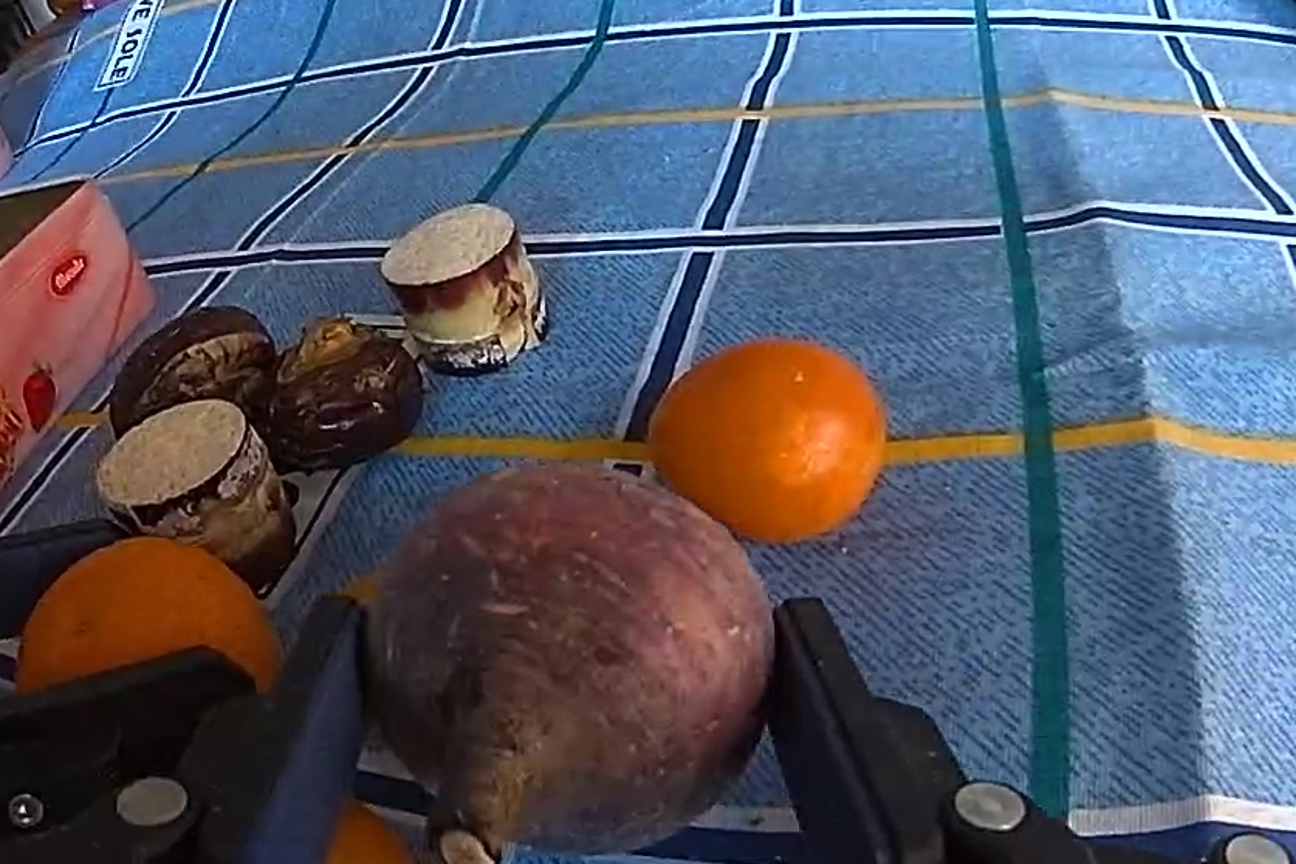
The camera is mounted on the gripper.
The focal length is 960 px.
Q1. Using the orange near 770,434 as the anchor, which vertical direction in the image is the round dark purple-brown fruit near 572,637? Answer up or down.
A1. down

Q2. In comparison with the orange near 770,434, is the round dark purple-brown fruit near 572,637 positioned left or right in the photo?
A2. left

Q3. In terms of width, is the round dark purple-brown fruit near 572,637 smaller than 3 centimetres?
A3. No.

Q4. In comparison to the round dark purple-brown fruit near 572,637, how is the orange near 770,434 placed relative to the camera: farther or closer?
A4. farther

